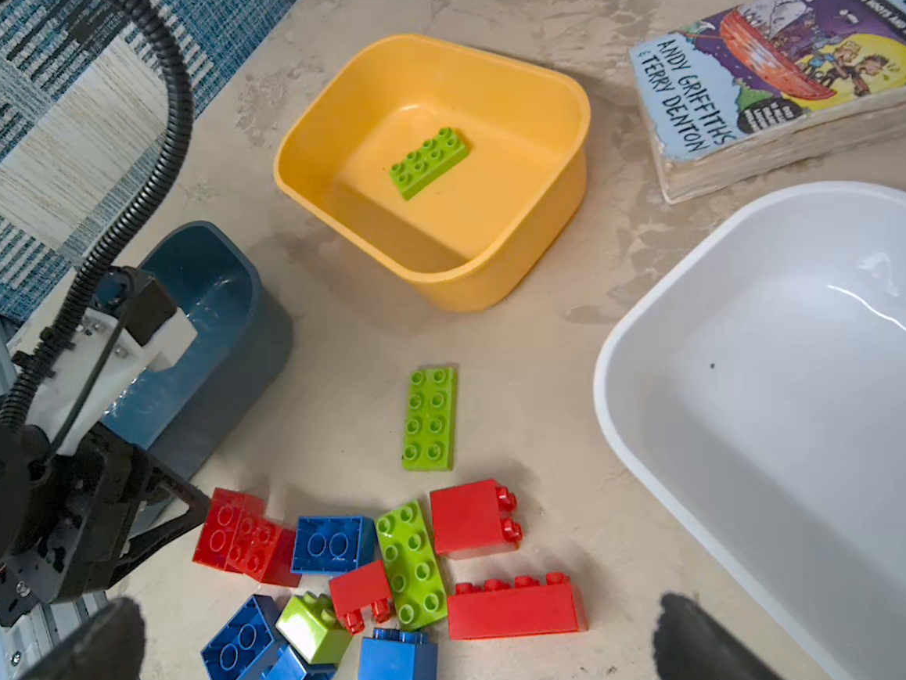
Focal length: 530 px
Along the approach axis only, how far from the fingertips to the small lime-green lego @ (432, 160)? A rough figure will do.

The small lime-green lego @ (432, 160) is 40 centimeters ahead.

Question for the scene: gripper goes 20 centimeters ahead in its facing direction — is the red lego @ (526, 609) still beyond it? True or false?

false

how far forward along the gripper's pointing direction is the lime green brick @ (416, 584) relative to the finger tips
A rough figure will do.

15 centimeters in the pointing direction.

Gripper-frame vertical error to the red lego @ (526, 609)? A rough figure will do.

In gripper coordinates, the vertical correction needed to align with the red lego @ (526, 609) is 14 centimeters down.

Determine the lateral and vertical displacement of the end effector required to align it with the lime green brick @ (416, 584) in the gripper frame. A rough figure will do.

The in-plane displacement from the gripper axis to the lime green brick @ (416, 584) amounts to 1 centimeter right and 17 centimeters down.

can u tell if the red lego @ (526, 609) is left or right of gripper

Going by the photo, right.

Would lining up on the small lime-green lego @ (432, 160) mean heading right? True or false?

true

